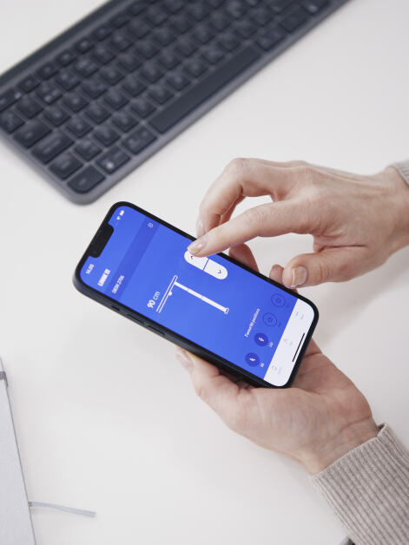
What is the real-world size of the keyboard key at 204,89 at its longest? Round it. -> 9 centimetres
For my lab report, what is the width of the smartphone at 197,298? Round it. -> 6 centimetres
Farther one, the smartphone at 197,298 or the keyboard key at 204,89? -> the keyboard key
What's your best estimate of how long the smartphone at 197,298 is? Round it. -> 14 centimetres
